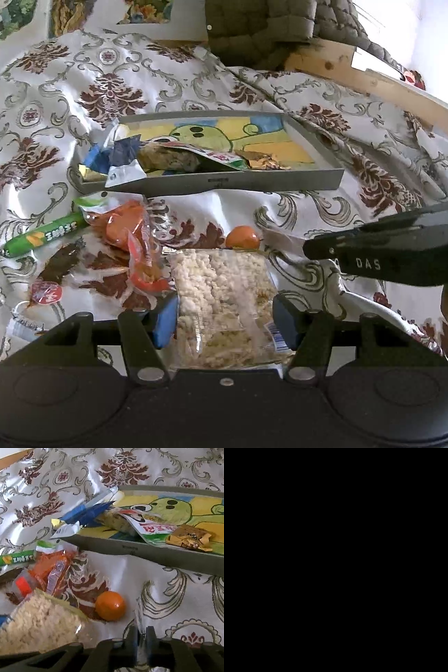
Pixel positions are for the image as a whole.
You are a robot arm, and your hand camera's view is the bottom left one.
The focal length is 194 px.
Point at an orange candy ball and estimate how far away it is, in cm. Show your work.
Pixel: (110, 605)
Opposite edges: (94, 606), (126, 606)
Apparent span = 126 − 94 = 32 px
Actual span ≈ 3.7 cm
Distance from the camera = focal length × actual span ÷ apparent span = 194 × 3.7 ÷ 32 = 22.4 cm
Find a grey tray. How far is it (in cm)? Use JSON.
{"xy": [190, 559], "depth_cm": 23.0}
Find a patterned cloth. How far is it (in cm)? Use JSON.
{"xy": [216, 606], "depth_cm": 20.6}
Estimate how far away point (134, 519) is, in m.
0.294
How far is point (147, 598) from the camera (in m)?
0.225
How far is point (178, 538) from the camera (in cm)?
25.8
